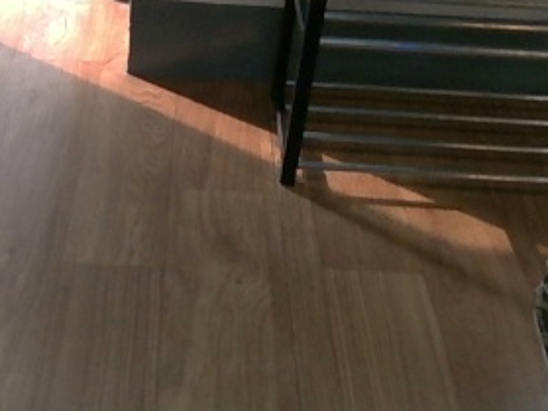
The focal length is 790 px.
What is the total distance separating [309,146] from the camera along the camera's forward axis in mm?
1008

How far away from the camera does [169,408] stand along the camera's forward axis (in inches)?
26.78

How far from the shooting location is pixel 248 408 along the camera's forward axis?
2.266 feet

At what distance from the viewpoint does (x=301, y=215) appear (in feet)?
2.920

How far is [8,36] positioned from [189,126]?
14.75 inches

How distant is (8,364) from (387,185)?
0.479m

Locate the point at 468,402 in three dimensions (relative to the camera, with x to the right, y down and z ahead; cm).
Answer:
(16.3, 16.6, 73.2)

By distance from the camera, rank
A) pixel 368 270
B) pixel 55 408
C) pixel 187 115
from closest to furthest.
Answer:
1. pixel 55 408
2. pixel 368 270
3. pixel 187 115

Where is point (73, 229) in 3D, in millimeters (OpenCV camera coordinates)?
(-212, 26, 823)

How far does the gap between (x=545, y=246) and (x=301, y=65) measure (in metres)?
0.320

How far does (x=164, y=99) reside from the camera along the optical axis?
1.055 meters

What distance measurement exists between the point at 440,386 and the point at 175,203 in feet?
1.074

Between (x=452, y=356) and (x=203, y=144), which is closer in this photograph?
(x=452, y=356)

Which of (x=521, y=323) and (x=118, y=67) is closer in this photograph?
(x=521, y=323)

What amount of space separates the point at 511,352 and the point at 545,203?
0.245m

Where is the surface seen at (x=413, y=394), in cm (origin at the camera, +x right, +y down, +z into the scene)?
(11.6, 16.0, 72.9)

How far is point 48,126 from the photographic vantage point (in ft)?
3.177

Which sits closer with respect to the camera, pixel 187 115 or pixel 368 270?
pixel 368 270

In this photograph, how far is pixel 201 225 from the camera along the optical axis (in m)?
0.852

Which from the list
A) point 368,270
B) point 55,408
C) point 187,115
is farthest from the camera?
point 187,115

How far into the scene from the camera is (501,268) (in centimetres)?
86.3

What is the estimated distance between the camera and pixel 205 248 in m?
0.826

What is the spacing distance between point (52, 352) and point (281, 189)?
0.338 metres
